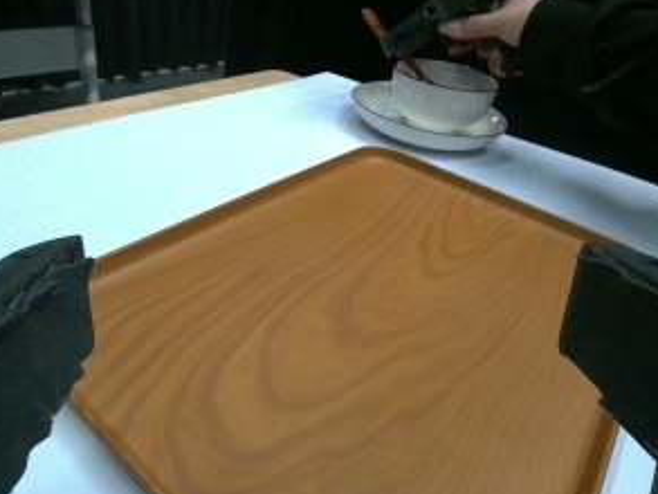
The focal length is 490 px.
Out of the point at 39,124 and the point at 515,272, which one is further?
the point at 39,124

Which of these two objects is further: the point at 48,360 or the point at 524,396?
the point at 524,396

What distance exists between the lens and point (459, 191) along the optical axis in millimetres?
462

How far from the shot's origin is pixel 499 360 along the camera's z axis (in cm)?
28.5

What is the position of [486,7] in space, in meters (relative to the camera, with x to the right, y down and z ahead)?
(0.152, -0.234, 0.488)

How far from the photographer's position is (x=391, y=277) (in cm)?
33.2

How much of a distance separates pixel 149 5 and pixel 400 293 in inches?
104.30

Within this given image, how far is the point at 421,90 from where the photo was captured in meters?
0.512

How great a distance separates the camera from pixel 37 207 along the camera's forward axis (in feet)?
1.082

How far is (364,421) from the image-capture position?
0.234m

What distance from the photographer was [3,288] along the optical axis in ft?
0.218

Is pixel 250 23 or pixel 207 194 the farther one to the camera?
pixel 250 23

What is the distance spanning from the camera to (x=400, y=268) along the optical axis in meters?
0.342

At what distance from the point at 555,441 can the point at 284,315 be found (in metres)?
0.150

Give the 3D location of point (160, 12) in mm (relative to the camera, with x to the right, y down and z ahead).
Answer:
(-897, -1251, 2496)

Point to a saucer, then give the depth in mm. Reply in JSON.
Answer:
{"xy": [389, 124], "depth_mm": 519}

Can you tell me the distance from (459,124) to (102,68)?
2369 mm

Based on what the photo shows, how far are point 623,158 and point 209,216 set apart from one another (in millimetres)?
639
